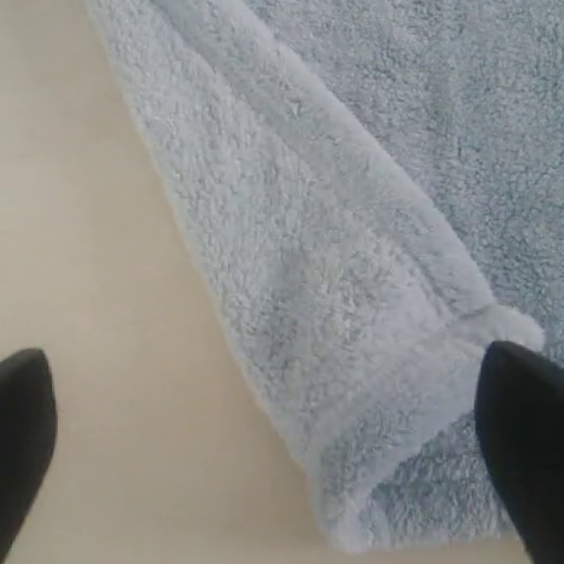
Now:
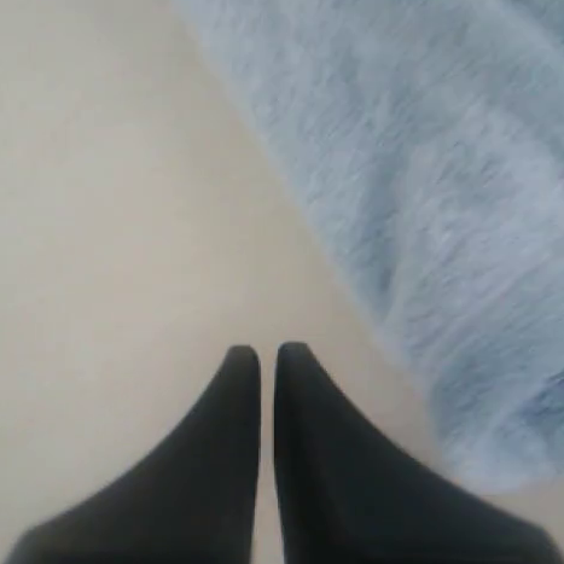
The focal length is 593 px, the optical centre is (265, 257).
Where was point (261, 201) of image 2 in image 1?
[167, 263]
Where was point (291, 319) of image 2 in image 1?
[173, 375]
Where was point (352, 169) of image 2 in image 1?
[258, 253]
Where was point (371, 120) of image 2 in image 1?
[282, 218]
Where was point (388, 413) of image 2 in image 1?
[248, 472]
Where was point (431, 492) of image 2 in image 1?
on the gripper
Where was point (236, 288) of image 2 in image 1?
[122, 338]
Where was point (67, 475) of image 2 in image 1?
out of view
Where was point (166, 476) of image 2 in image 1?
on the gripper
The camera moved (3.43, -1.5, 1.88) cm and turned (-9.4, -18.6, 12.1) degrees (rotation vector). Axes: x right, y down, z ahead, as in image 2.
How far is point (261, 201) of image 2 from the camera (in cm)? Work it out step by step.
In image 1: (167, 263)
Lens distortion: small
Corrected for the turn = (167, 263) rotated by (9.4, 18.6, -12.1) degrees = (353, 165)
Disparity in x = 353 - 261 = 92 px
Pixels from centre = 353 - 265 = 88 px
Depth = (focal length * move right - pixels from centre * move ahead) / disparity = (593 * 3.43 - 88 * 1.88) / 92 = (2033.99 - 165.44) / 92 = 1868.55 / 92 = 20.3 cm
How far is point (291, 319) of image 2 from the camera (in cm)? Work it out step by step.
In image 1: (173, 375)
Lens distortion: small
Corrected for the turn = (173, 375) rotated by (9.4, 18.6, -12.1) degrees = (383, 273)
Disparity in x = 383 - 291 = 92 px
Pixels from centre = 383 - 265 = 118 px
Depth = (focal length * move right - pixels from centre * move ahead) / disparity = (593 * 3.43 - 118 * 1.88) / 92 = (2033.99 - 221.84) / 92 = 1812.15 / 92 = 19.7 cm
